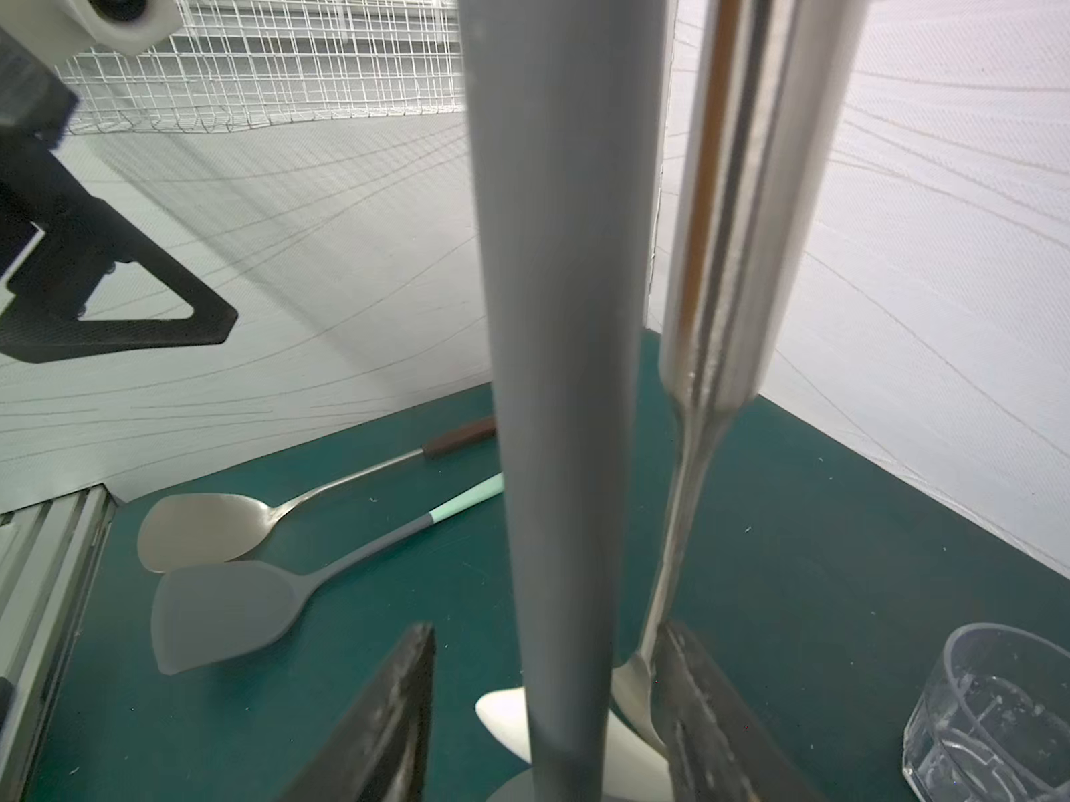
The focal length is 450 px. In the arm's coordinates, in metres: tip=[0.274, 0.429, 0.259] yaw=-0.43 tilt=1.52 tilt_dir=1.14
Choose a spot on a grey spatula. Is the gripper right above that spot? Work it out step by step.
Grey spatula: at (227, 608)
Spot straight below the gripper: below the picture
Gap right in the picture ≈ -0.243 m
Gap up in the picture ≈ 0.166 m
Picture right, in the arm's axes = (cos(yaw), sin(yaw)) = (cos(-0.43), sin(-0.43)) = (0.909, -0.417)
Picture up, in the arm's axes = (-sin(yaw), cos(yaw)) = (0.417, 0.909)
Move = gap right * picture right + gap up * picture up = -0.243 * (0.909, -0.417) + 0.166 * (0.417, 0.909) = (-0.152, 0.252) m
Goal = tip + move = (0.274, 0.429) + (-0.152, 0.252) = (0.122, 0.681) m
Length of the move = sqrt((-0.152)^2 + 0.252^2) = 0.294 m
Lined up (within 0.02 m)? 0.294 >= 0.02, so no
